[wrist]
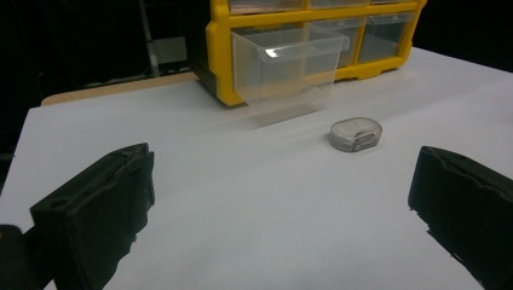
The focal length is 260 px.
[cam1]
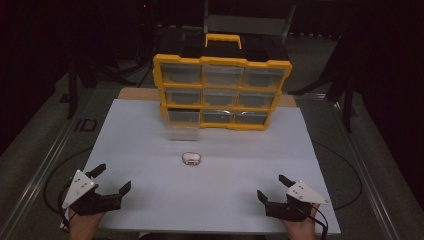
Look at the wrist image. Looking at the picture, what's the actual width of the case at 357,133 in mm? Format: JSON {"result_mm": 61}
